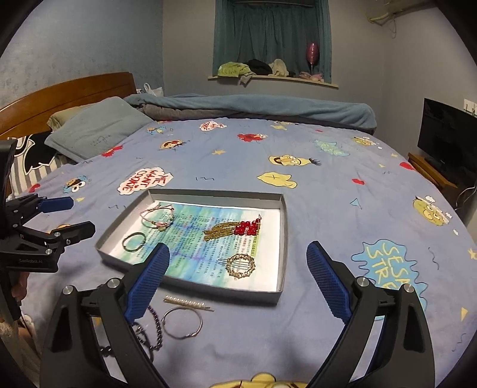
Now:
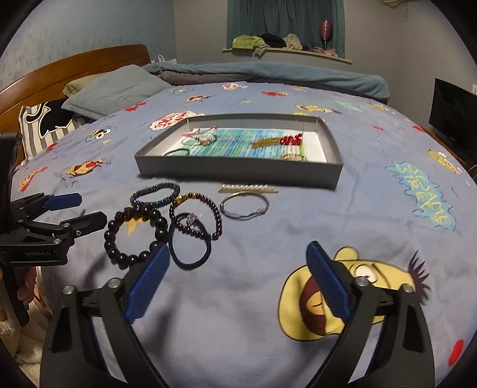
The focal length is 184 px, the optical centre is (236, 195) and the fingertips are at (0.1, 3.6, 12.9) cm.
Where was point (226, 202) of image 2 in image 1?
[167, 316]
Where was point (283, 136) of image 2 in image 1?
[240, 220]
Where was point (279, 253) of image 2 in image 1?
[205, 371]
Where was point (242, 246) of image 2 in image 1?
[174, 361]
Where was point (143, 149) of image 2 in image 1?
[101, 239]
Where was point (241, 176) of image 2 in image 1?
[185, 286]
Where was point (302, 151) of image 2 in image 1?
[256, 245]
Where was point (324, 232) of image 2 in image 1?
[246, 361]
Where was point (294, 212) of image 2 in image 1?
[222, 338]
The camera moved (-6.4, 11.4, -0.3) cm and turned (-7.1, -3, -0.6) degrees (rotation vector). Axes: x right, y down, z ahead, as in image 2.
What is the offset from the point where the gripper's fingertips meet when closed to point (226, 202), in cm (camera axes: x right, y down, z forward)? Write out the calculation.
In image 1: (167, 316)
Lens distortion: too large to triangulate
Depth ~ 19.9 cm
Right of the camera = (x - centre x) * depth / focal length = (226 - 236) * 19.9 / 184 = -1.1 cm
Down from the camera = (y - centre y) * depth / focal length = (202 - 195) * 19.9 / 184 = 0.8 cm
From the fingertips = (right, down, depth) - fingertips = (-1.1, 0.8, 19.9) - (0.1, 3.6, 12.9) = (-1.2, -2.8, 7.0) cm
Between the fingers? no
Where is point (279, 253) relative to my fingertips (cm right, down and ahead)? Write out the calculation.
In image 1: (205, 371)
Lens distortion: too large to triangulate
Depth ~ 14.3 cm
Right of the camera ~ 3.6 cm
Down from the camera ~ 4.8 cm
From the fingertips = (right, down, depth) - fingertips = (3.6, 4.8, 14.3) - (0.1, 3.6, 12.9) = (3.5, 1.2, 1.4) cm
Between the fingers? maybe
